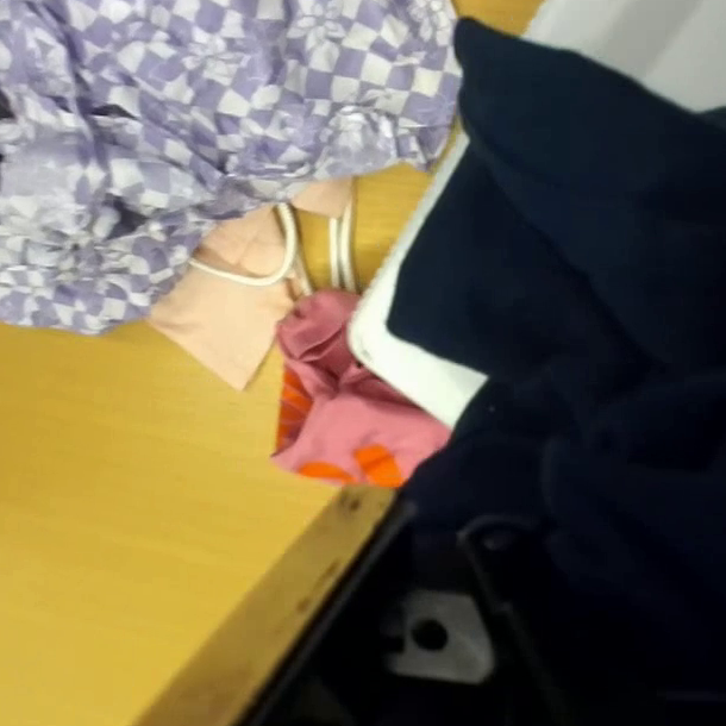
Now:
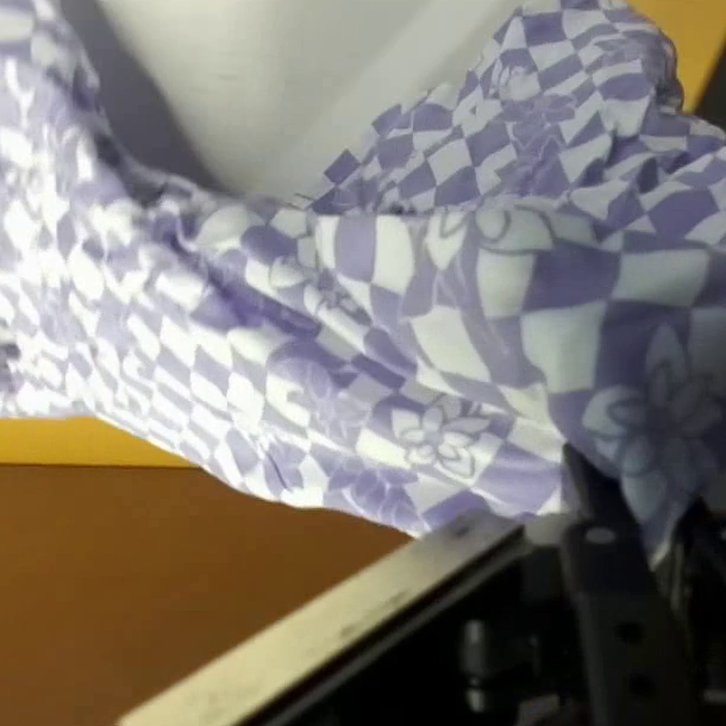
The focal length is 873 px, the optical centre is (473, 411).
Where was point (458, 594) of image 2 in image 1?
on the gripper
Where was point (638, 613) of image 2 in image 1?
on the gripper
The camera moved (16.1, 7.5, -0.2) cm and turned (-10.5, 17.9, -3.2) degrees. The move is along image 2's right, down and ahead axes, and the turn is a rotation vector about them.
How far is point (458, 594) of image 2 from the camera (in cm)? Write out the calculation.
Same point in image 1: it moves with the camera, so can't triangulate
Depth by eye ≈ 11.3 cm
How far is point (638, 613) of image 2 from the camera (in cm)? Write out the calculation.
Same point in image 1: it moves with the camera, so can't triangulate
Depth by eye ≈ 10.5 cm
